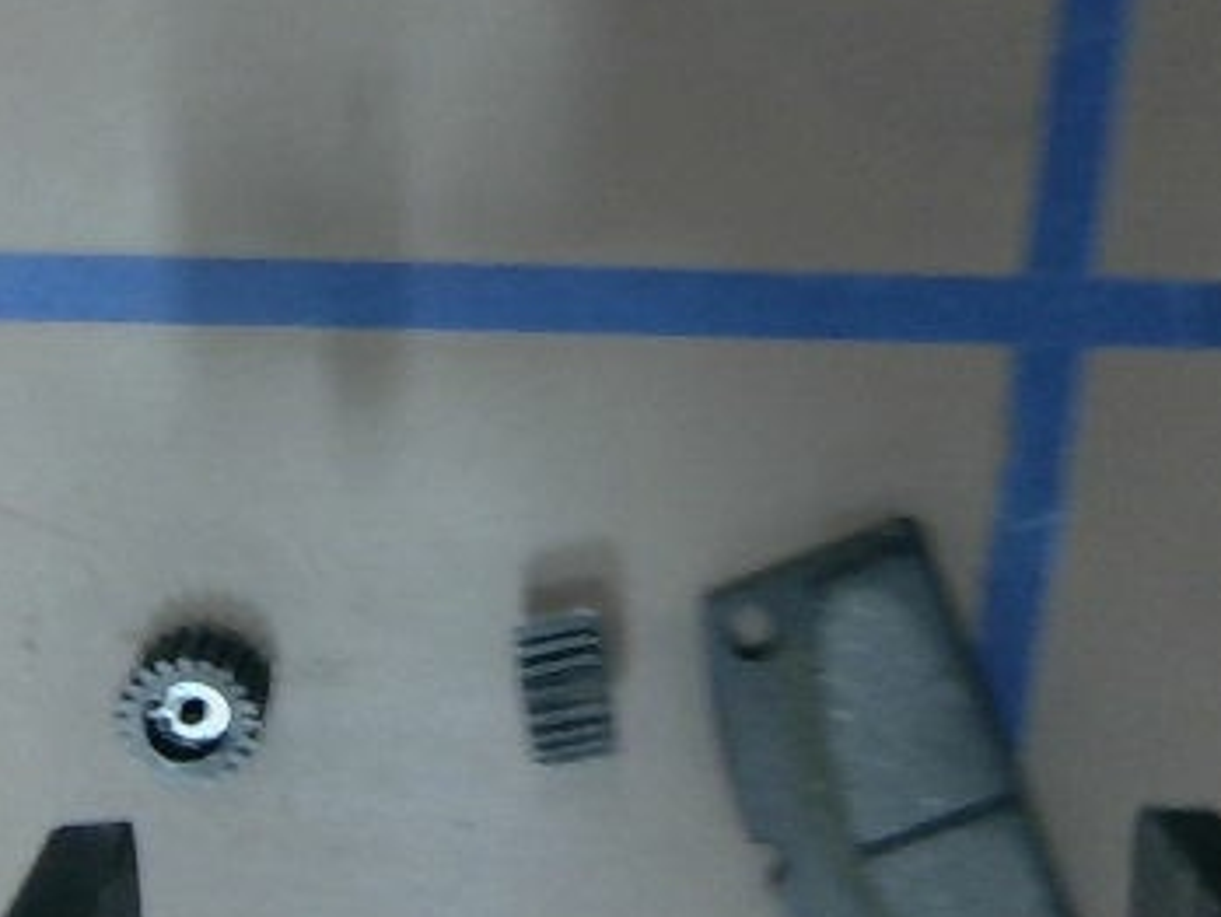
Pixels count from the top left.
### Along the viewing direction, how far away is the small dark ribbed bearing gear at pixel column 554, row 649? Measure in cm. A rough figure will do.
The camera is 28 centimetres from the small dark ribbed bearing gear at pixel column 554, row 649.

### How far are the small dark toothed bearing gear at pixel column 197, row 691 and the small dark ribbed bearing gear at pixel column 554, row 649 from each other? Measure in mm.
~62 millimetres

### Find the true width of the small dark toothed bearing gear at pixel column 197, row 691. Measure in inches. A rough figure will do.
I'd estimate 1 inch.

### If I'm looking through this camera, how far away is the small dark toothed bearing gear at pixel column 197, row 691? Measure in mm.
281 millimetres or so.

